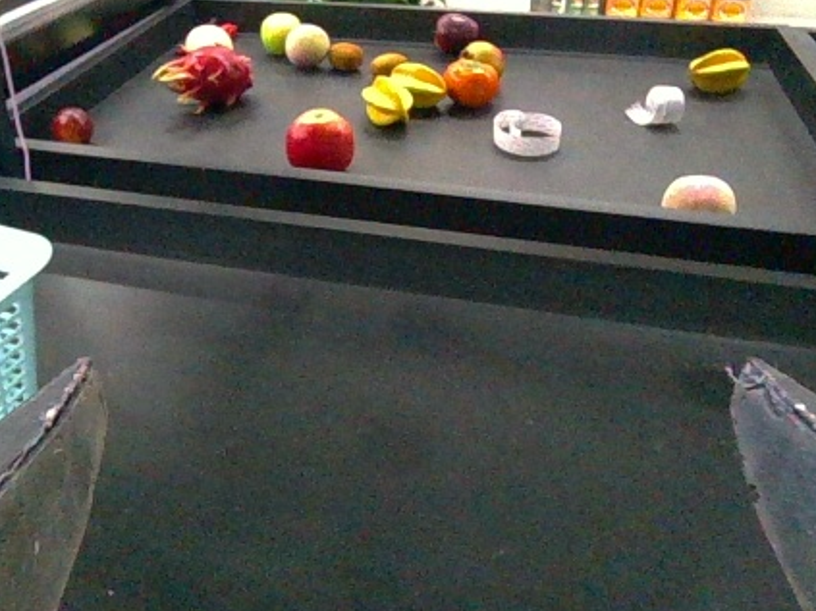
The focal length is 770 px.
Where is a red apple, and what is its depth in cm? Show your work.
Pixel: (319, 137)
Opposite edges: (286, 139), (353, 139)
Size in pixels = 353 − 286 = 67 px
Real size ≈ 9.0 cm
Distance from the camera = focal length × real size ÷ size in pixels = 770 × 9.0 ÷ 67 = 103.4 cm
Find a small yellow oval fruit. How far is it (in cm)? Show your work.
Pixel: (720, 72)
Opposite edges: (689, 71), (749, 71)
Size in pixels = 749 − 689 = 60 px
Real size ≈ 9.5 cm
Distance from the camera = focal length × real size ÷ size in pixels = 770 × 9.5 ÷ 60 = 121.9 cm
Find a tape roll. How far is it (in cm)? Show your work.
Pixel: (519, 133)
Opposite edges: (494, 133), (560, 133)
Size in pixels = 560 − 494 = 66 px
Real size ≈ 9.2 cm
Distance from the camera = focal length × real size ÷ size in pixels = 770 × 9.2 ÷ 66 = 107.3 cm
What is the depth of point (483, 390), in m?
0.69
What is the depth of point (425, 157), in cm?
109.0
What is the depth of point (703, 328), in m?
0.75
